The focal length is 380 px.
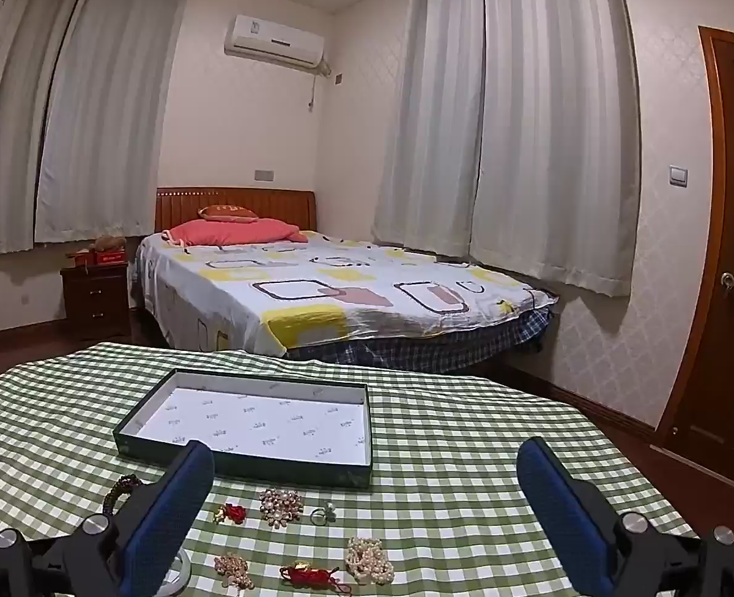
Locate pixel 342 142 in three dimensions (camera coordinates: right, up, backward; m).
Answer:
(-0.196, 1.306, -2.953)

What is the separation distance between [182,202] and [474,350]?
2287mm

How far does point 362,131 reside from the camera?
9.062ft

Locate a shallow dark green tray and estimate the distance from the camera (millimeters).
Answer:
[123, 433], 371 millimeters

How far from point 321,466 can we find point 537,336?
1.610 meters

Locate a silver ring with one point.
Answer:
(320, 513)

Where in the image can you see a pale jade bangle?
[179,579]

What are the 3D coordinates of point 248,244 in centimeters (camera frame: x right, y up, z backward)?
(-75.5, 36.0, -231.8)

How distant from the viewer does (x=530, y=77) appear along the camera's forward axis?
1.587 metres

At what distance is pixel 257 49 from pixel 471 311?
2.691 metres

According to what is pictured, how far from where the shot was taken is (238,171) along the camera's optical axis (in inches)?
110.26

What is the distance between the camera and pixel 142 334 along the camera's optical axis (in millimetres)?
2115

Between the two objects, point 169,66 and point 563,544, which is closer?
point 563,544

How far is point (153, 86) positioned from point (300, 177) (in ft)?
5.014

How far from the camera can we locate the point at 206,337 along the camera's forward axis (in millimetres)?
1079

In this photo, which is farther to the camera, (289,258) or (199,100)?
(199,100)

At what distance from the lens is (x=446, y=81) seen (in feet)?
6.552

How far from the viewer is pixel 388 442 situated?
495mm

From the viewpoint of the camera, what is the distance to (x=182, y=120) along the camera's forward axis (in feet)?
7.824

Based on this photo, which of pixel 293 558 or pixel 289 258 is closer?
pixel 293 558
